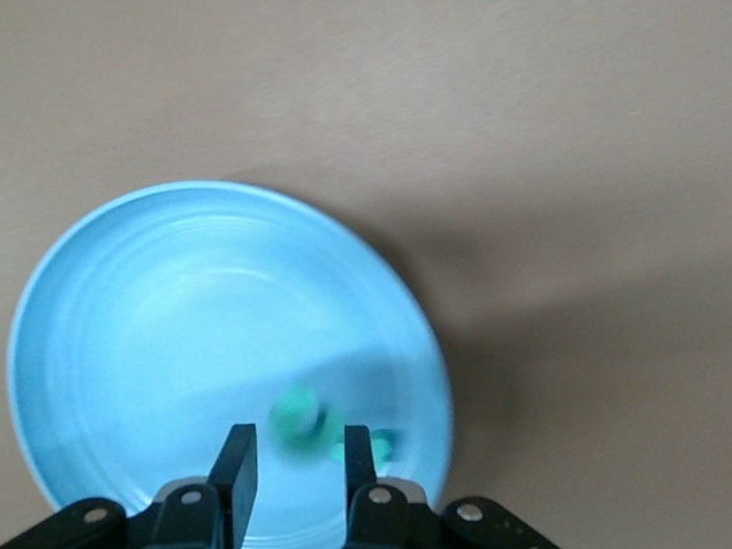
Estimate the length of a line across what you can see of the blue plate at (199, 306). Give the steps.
Real size ≈ 19.5 cm
Opposite edges: (22, 299), (448, 450)
Apparent size = √((448 - 22)² + (450 - 299)²) = 452 px
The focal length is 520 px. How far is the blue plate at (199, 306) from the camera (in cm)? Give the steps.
Depth = focal length × real size / apparent size = 520 × 19.5 / 452 = 22.4 cm
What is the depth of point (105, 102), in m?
0.23
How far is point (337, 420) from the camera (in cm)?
23.4
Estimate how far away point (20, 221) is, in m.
0.25
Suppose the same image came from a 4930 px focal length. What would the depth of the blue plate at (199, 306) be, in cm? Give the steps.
Depth = focal length × real size / apparent size = 4930 × 19.5 / 452 = 212.7 cm
